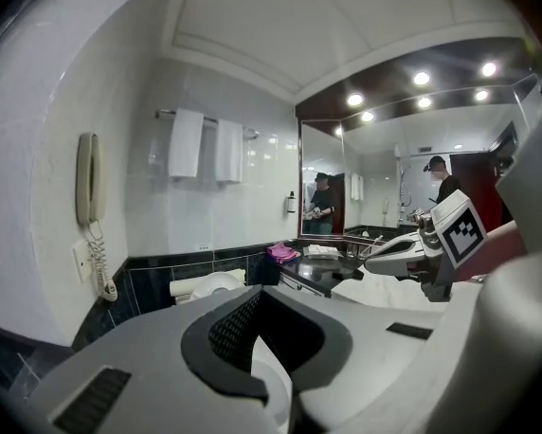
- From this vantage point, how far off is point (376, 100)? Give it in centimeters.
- 78.0 centimeters
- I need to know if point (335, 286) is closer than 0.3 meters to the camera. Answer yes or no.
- no
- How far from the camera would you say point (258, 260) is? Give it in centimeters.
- 98.9 centimeters
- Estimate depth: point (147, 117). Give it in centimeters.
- 49.6 centimeters
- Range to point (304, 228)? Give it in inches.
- 47.7 inches
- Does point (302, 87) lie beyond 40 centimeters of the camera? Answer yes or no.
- yes
